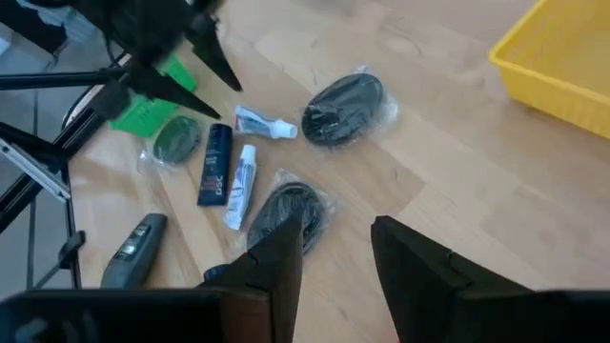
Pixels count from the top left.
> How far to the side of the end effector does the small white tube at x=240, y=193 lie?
left by 84mm
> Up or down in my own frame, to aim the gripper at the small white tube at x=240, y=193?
down
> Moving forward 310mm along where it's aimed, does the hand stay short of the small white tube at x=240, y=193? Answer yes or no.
no
